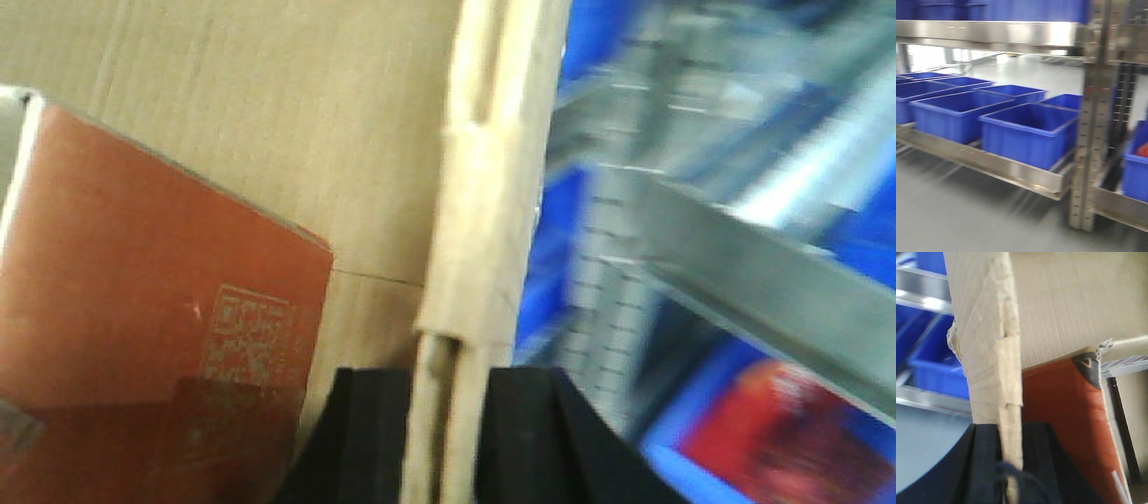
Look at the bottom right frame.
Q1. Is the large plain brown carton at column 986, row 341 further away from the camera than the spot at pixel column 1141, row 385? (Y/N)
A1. N.

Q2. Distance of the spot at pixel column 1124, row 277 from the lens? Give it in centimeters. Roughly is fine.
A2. About 34 centimeters.

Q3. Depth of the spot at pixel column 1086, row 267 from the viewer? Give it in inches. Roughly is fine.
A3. About 13 inches.

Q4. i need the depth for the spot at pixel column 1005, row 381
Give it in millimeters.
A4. About 89 millimeters.

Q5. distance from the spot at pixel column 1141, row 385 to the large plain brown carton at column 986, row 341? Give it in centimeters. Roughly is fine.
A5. About 29 centimeters.

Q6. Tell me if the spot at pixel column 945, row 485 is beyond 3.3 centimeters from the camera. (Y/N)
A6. Y.

